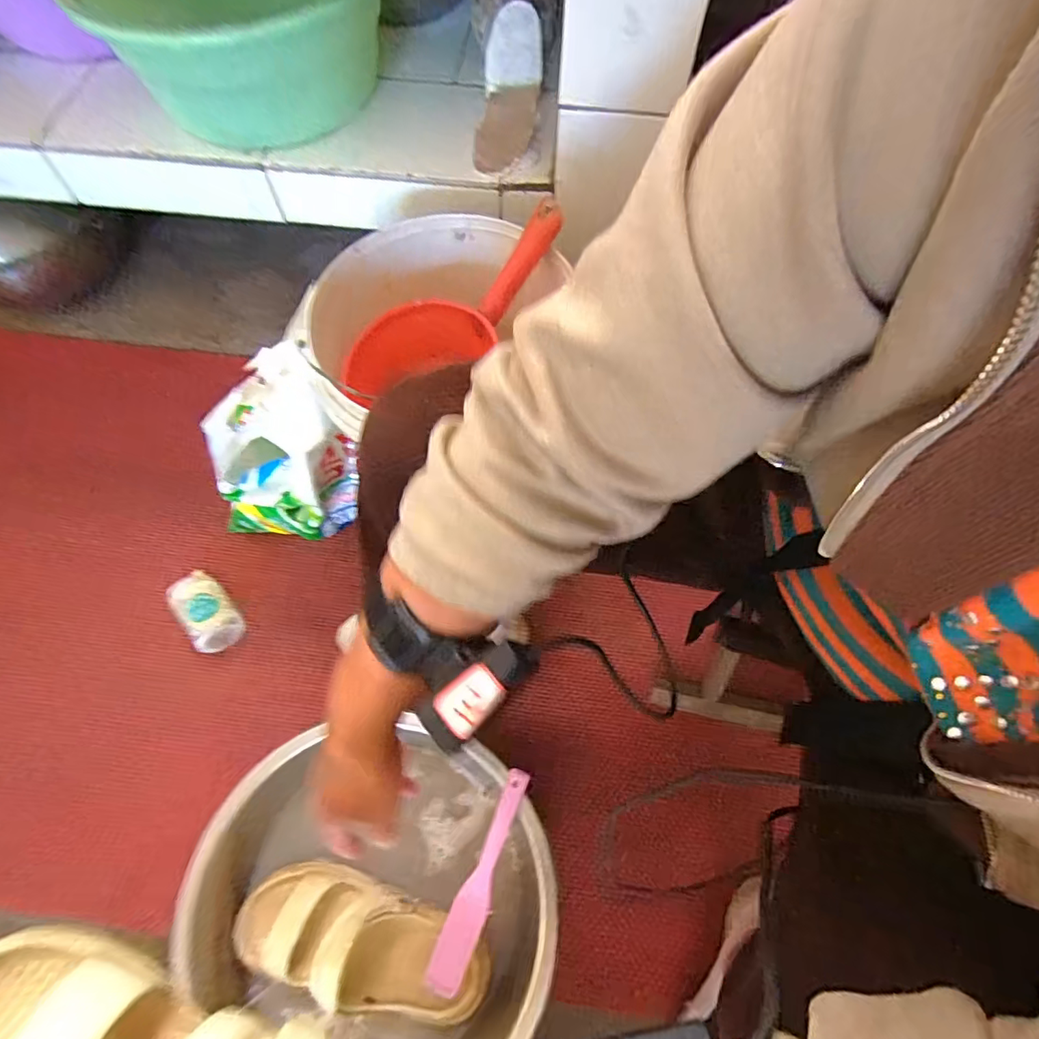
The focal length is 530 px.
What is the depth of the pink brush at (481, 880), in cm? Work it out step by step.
Edges: (523, 773), (437, 996)
Real span parallel to the image plane ~ 24.9 cm
Span in the image = sqrt((523 - 437)**2 + (996 - 773)**2) = 239 px
Depth = focal length * real span / span in the image = 530 * 24.9 / 239 = 55.2 cm
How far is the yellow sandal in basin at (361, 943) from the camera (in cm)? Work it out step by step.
Edges: (247, 895), (475, 1011)
Real span parallel to the image plane ~ 26.2 cm
Span in the image = sqrt((475 - 247)**2 + (1011 - 895)**2) = 256 px
Depth = focal length * real span / span in the image = 530 * 26.2 / 256 = 54.2 cm
